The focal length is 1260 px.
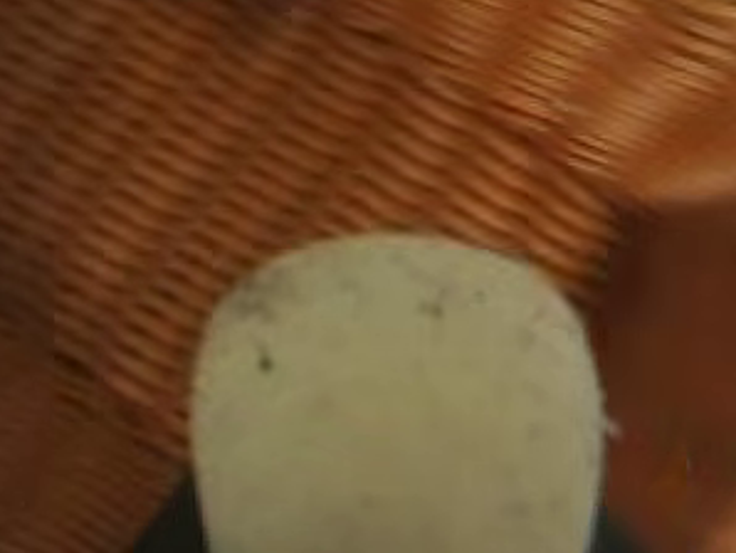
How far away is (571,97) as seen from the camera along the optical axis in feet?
0.911

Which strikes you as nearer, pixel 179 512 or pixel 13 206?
pixel 179 512

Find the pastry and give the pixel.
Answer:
[398,480]

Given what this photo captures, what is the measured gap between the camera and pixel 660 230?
0.290 meters

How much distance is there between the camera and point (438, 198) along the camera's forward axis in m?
0.295

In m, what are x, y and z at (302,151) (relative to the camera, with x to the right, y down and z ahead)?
(-0.015, -0.029, 0.297)

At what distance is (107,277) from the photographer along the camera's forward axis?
297mm

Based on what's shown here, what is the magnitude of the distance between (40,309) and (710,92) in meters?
0.158

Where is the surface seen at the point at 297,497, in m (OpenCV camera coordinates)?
(-0.004, 0.013, 0.078)

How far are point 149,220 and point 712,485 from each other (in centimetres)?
13.8

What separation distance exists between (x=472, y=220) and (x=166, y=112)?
77 mm

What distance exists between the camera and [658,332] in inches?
11.06

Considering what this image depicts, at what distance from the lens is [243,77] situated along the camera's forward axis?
29.7 cm

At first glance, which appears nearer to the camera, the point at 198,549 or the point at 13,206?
the point at 198,549

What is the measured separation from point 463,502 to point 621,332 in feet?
0.719

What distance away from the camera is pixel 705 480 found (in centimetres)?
24.7

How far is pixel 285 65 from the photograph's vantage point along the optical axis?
0.297 meters
